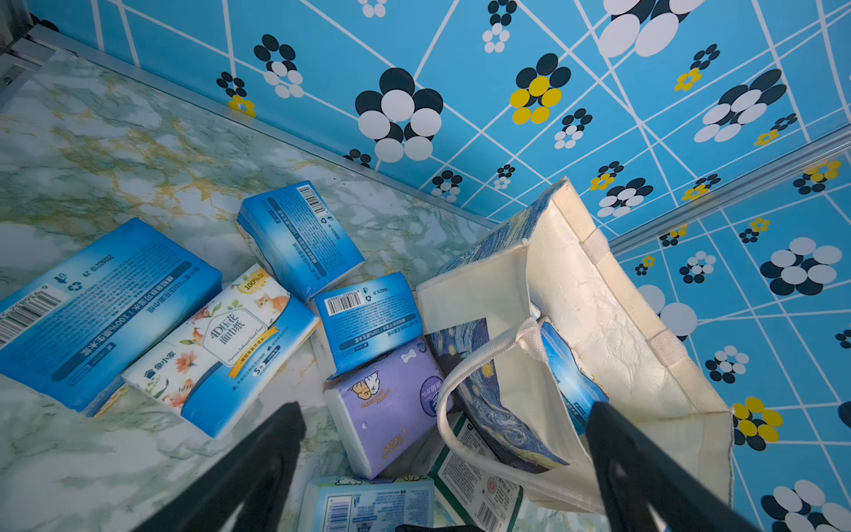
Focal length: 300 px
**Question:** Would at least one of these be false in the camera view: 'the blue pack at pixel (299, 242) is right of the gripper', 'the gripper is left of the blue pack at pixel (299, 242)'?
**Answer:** Yes

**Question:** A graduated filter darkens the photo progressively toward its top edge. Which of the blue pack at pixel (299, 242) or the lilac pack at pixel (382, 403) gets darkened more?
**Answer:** The blue pack

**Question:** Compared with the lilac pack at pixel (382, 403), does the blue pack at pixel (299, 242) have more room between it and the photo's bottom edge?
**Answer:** Yes

